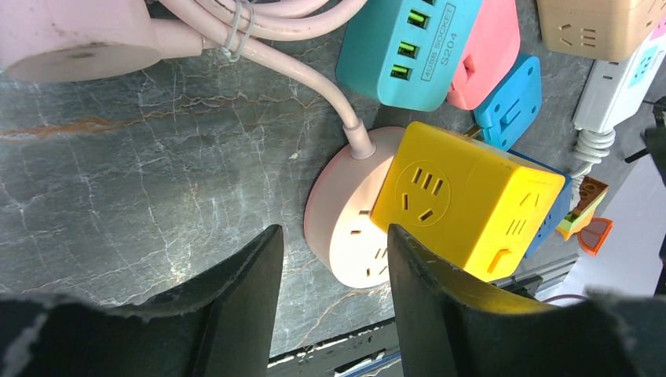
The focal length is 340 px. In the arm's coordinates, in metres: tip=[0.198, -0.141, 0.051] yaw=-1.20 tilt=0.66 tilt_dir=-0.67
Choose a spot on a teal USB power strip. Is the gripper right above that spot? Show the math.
Teal USB power strip: at (408, 34)
Spot straight below the gripper: (286, 187)
Gap right in the picture: about 0.046 m
Gap up in the picture: about 0.074 m
Picture right, in the arm's axes = (cos(yaw), sin(yaw)) = (cos(-1.20), sin(-1.20)) = (0.362, -0.932)
Picture up, in the arm's axes = (-sin(yaw), cos(yaw)) = (0.932, 0.362)
Move = gap right * picture right + gap up * picture up = 0.046 * (0.362, -0.932) + 0.074 * (0.932, 0.362) = (0.086, -0.016) m
Target = tip + move = (0.198, -0.141) + (0.086, -0.016) = (0.284, -0.157) m
Length of the move = sqrt(0.086^2 + (-0.016)^2) = 0.087 m
Lined up (within 0.02 m)? 0.087 >= 0.02, so no
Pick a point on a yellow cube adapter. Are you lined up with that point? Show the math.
Yellow cube adapter: at (468, 195)
Spot straight below the gripper: (286, 187)
Gap right in the picture: about 0.046 m
Gap up in the picture: about 0.017 m, ignoring height (the point only appears below the landing spot because of the viewpoint)
Picture right, in the arm's axes = (cos(yaw), sin(yaw)) = (cos(-1.20), sin(-1.20)) = (0.362, -0.932)
Picture up, in the arm's axes = (-sin(yaw), cos(yaw)) = (0.932, 0.362)
Move = gap right * picture right + gap up * picture up = 0.046 * (0.362, -0.932) + 0.017 * (0.932, 0.362) = (0.032, -0.037) m
Target = tip + move = (0.198, -0.141) + (0.032, -0.037) = (0.230, -0.178) m
Length of the move = sqrt(0.032^2 + (-0.037)^2) = 0.049 m
Lined up (within 0.02 m)? 0.049 >= 0.02, so no
